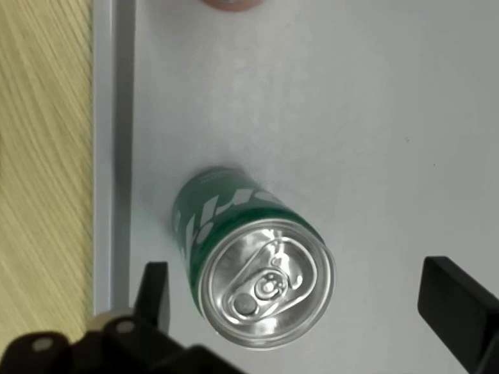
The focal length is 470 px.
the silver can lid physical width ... 5.2 cm
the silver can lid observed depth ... 17.4 cm
